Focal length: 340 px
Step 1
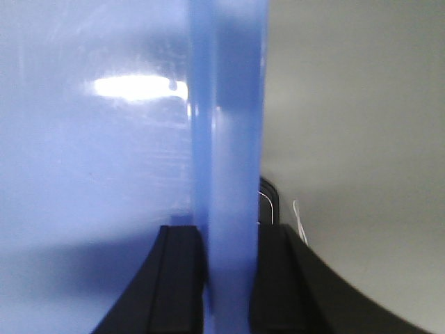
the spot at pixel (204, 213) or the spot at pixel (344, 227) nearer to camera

The spot at pixel (204, 213) is nearer the lens.

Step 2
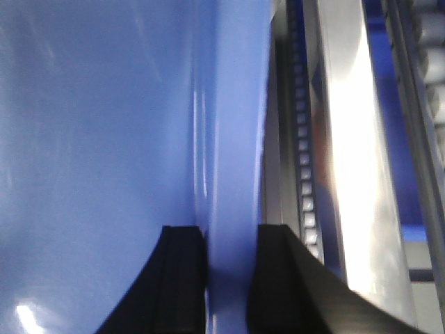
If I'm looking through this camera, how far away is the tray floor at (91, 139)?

Its depth is about 208 millimeters.

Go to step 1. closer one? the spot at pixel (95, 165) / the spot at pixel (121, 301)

It's the spot at pixel (121, 301).

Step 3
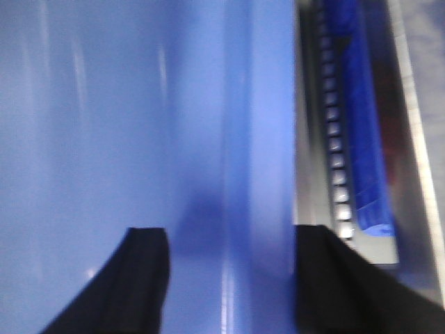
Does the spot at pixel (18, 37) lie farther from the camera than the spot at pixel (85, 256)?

Yes

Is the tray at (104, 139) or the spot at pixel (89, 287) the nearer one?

The spot at pixel (89, 287) sits closer.

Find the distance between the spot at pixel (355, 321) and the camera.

Depth: 70 millimeters.

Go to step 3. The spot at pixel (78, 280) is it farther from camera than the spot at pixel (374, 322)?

Yes

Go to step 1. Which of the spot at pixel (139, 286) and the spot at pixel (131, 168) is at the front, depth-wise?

the spot at pixel (139, 286)

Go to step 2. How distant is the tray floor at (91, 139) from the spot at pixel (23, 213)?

It's about 58 millimeters.

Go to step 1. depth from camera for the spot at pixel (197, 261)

The depth is 91 millimeters.

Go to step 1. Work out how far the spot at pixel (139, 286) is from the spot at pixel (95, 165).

Straight line: 65 millimeters.

